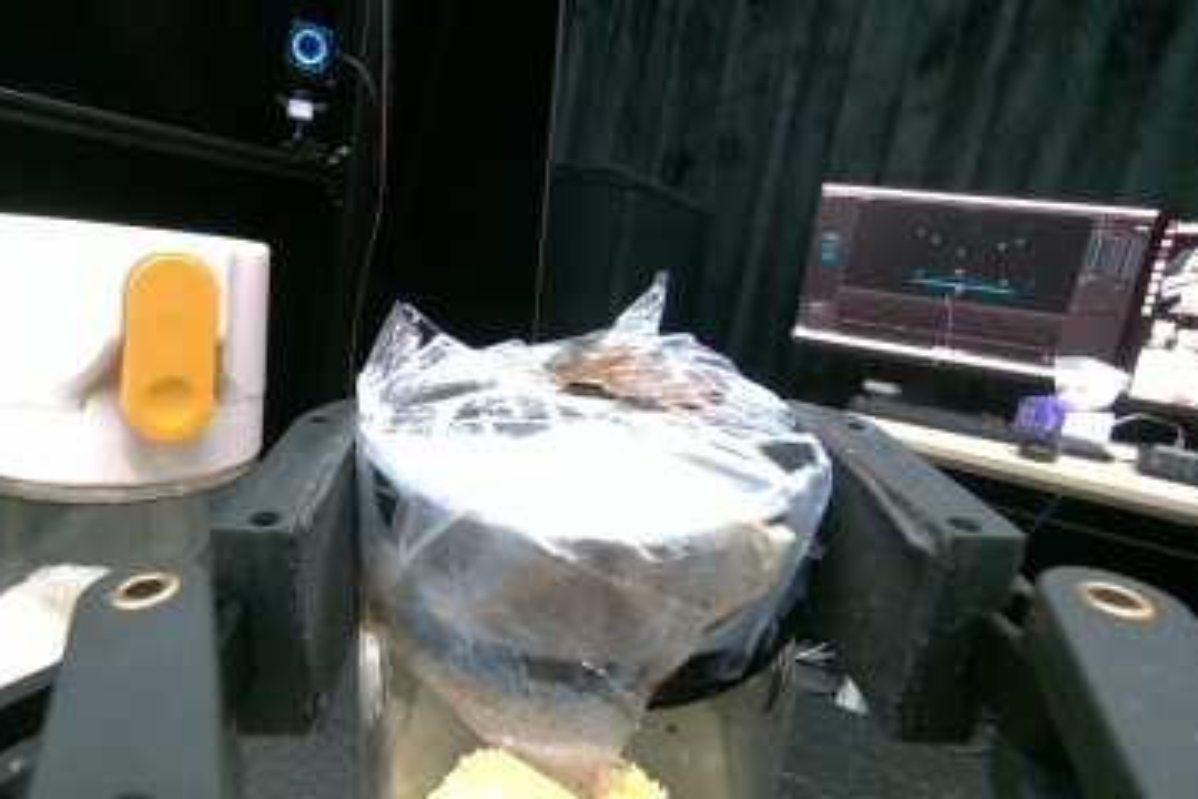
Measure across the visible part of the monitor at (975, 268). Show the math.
Actual size ≈ 34.7 cm
Endpoints: (967, 366), (981, 197)
Size in pixels = √((981 - 967)² + (366 - 197)²) = 170 px
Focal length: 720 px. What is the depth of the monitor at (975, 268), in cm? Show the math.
Distance from the camera = focal length · actual size / size in pixels = 720 · 34.7 / 170 = 147.0 cm
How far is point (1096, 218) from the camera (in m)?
1.382
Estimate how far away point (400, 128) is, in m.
1.429
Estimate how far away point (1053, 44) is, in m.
1.587
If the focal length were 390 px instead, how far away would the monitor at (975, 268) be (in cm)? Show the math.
Distance from the camera = focal length · actual size / size in pixels = 390 · 34.7 / 170 = 79.6 cm
